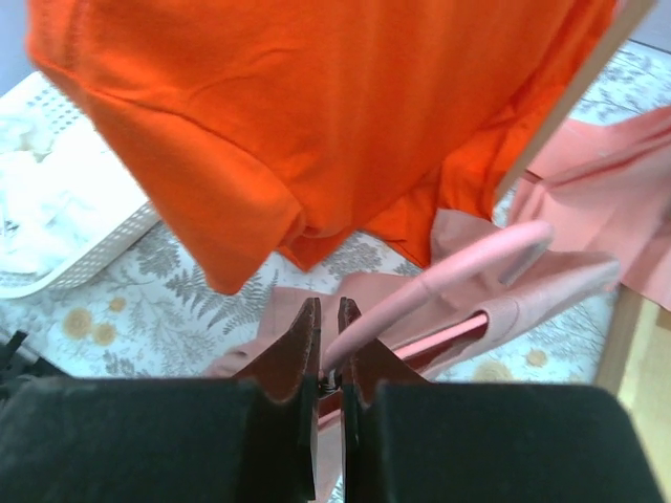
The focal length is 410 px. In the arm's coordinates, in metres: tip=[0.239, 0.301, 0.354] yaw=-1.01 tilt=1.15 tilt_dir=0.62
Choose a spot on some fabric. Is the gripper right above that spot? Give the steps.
Fabric: at (285, 126)
Spot straight below the gripper: (370, 351)
Gap right in the image ≈ -0.028 m
Gap up in the image ≈ 0.096 m
Image right, in the arm's axes = (cos(yaw), sin(yaw)) = (cos(-1.01), sin(-1.01)) = (0.532, -0.847)
Image up, in the arm's axes = (-sin(yaw), cos(yaw)) = (0.847, 0.532)
Move = gap right * image right + gap up * image up = -0.028 * (0.532, -0.847) + 0.096 * (0.847, 0.532) = (0.066, 0.075) m
Goal = tip + move = (0.239, 0.301) + (0.066, 0.075) = (0.305, 0.376) m
Distance to move = sqrt(0.066^2 + 0.075^2) = 0.100 m
Lined up (within 0.02 m)? 0.100 >= 0.02, so no
